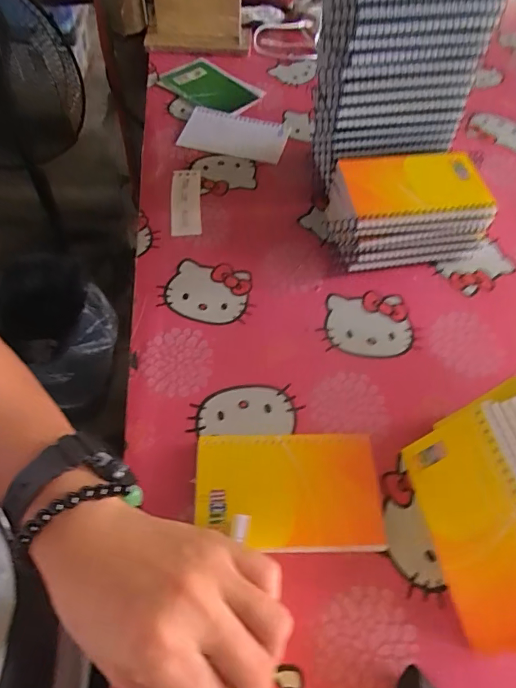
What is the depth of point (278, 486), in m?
0.32
